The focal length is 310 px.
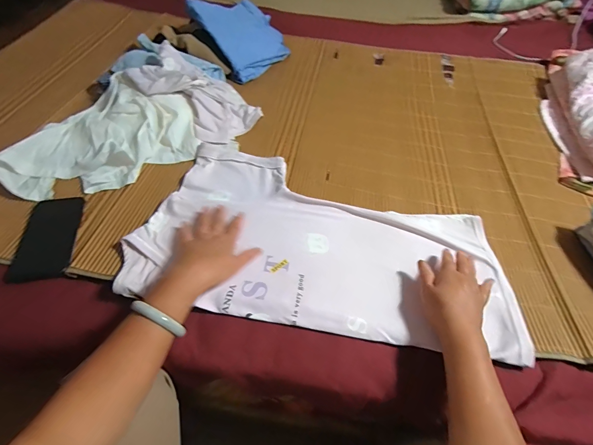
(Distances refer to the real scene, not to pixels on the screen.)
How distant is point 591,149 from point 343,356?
0.773m

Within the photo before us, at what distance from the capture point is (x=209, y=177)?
2.054 ft

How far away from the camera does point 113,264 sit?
0.496m

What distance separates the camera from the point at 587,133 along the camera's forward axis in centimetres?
74.2

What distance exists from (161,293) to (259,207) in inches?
9.59

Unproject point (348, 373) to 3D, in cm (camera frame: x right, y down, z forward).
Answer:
(7.3, 21.2, 43.4)

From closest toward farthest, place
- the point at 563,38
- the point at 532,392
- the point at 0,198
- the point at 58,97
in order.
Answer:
the point at 532,392 → the point at 0,198 → the point at 58,97 → the point at 563,38

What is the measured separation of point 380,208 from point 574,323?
0.351m

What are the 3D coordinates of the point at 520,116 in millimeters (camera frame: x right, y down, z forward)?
(629, -297, 867)

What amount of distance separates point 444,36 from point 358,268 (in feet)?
3.715

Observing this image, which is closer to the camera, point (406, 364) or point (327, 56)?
point (406, 364)

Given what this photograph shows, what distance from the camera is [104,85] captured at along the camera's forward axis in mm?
716

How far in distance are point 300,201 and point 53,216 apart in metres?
0.432

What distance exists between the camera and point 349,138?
0.765 meters

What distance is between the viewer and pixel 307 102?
2.785 feet

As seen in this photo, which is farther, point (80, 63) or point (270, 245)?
point (80, 63)

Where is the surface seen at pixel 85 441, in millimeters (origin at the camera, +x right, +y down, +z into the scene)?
(-209, 217, 305)

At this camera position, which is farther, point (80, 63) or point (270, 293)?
point (80, 63)

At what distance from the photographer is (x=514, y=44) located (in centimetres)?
114.7

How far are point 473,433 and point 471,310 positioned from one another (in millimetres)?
160

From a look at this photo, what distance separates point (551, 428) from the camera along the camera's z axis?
410 millimetres

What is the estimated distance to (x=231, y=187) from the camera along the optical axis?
0.614 meters

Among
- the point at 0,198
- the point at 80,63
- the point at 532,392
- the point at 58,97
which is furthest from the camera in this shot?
the point at 80,63
